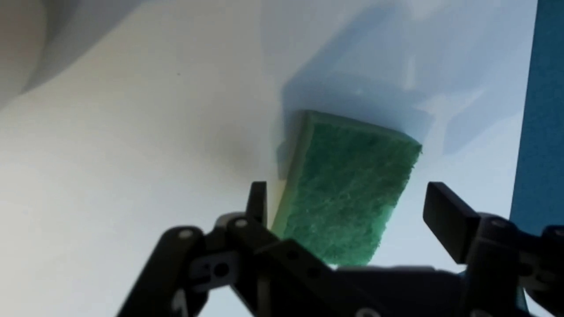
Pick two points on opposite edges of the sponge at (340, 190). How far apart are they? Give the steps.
Actual span ≈ 6.2 cm
Opposite edges: (287, 176), (395, 206)
Span in the image = √((395 - 287)² + (206 - 176)²) = 112 px
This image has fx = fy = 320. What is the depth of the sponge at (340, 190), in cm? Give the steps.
Distance from the camera = focal length · actual span / span in the image = 320 · 6.2 / 112 = 17.7 cm
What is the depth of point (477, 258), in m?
0.091
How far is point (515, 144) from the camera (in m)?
0.201
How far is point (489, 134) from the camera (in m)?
0.195
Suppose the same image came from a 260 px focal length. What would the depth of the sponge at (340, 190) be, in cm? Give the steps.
Distance from the camera = focal length · actual span / span in the image = 260 · 6.2 / 112 = 14.4 cm
